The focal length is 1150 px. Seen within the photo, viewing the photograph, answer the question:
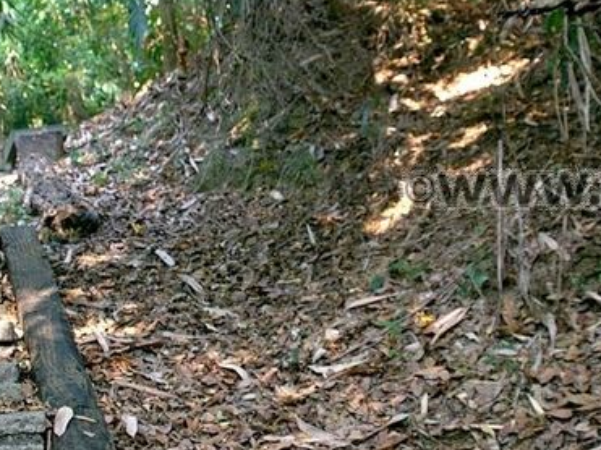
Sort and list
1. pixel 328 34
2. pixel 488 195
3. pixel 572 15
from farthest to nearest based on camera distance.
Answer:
pixel 328 34 → pixel 488 195 → pixel 572 15

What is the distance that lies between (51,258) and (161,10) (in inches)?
144

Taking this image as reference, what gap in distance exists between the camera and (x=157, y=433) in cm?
530

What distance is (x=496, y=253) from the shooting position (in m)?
5.79

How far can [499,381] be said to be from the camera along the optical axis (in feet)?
16.8

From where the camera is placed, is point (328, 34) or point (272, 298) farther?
point (328, 34)

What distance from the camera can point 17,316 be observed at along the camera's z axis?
6332 mm

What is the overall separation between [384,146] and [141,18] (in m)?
5.63

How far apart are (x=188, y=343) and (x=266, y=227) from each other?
55.8 inches

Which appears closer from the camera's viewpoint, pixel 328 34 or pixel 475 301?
pixel 475 301

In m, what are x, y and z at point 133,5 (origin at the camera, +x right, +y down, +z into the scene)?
(-1.75, -2.30, 11.88)

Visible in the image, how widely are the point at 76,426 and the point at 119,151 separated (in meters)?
5.52

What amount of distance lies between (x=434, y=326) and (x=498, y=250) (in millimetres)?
489

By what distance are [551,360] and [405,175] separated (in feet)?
6.85

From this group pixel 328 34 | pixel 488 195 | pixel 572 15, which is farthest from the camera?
pixel 328 34

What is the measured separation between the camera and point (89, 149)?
10.9 m

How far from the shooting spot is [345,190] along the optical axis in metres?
7.28

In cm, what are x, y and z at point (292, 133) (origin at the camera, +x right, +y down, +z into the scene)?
(-6, -64, 804)

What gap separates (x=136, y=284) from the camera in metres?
7.09

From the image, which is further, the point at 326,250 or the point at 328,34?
the point at 328,34

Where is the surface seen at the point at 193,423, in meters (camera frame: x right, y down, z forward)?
(-0.50, 0.92, 5.41)

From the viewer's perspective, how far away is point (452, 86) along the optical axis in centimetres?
734

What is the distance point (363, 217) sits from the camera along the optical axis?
273 inches
